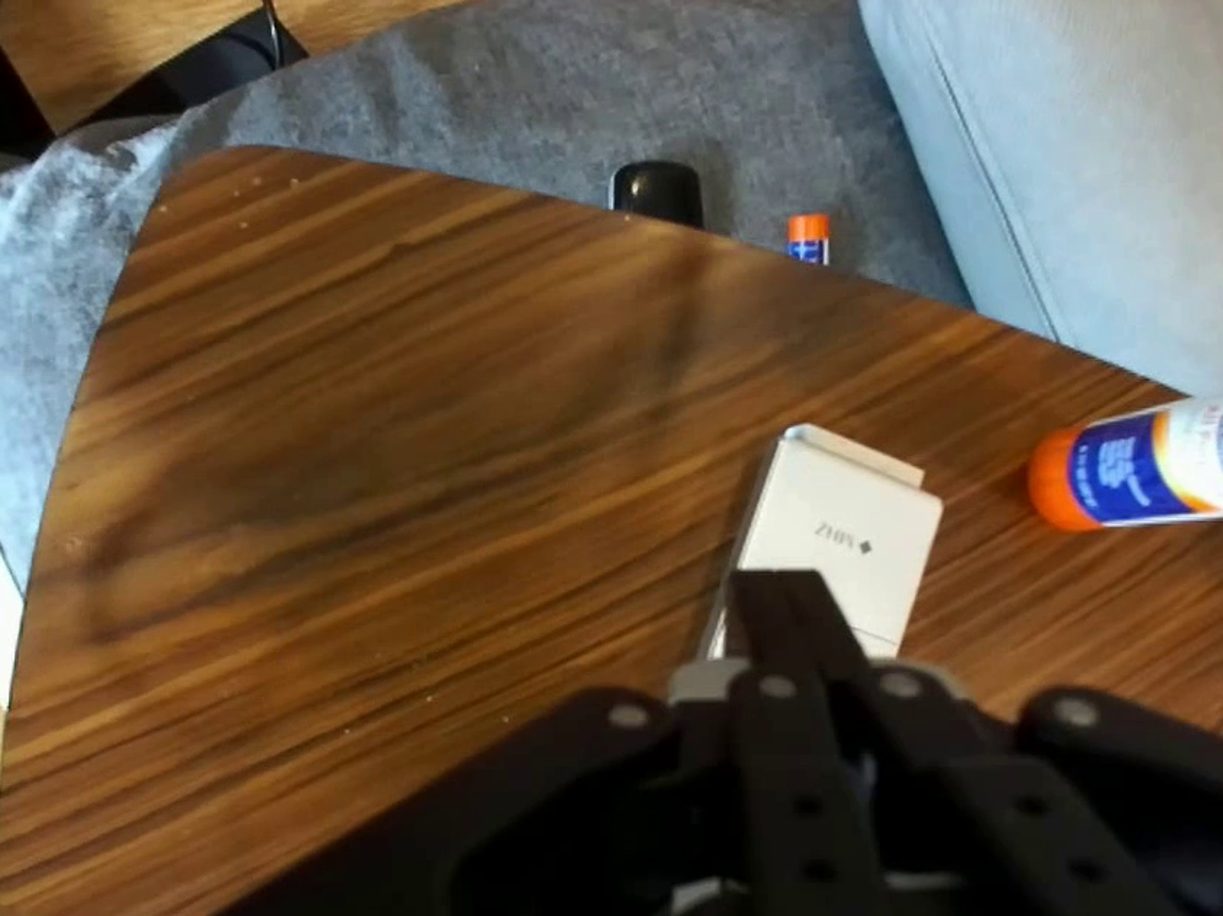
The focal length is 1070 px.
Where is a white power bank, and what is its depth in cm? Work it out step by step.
Position in the image: (844, 540)
Endpoints: (750, 504), (923, 573)
Apparent size = sqrt((923 - 750)^2 + (573 - 504)^2) = 186 px
Real size ≈ 4.5 cm
Depth = focal length * real size / apparent size = 1070 * 4.5 / 186 = 25.9 cm
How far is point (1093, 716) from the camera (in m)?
0.12
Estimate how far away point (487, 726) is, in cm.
24.6
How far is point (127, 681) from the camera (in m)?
0.23
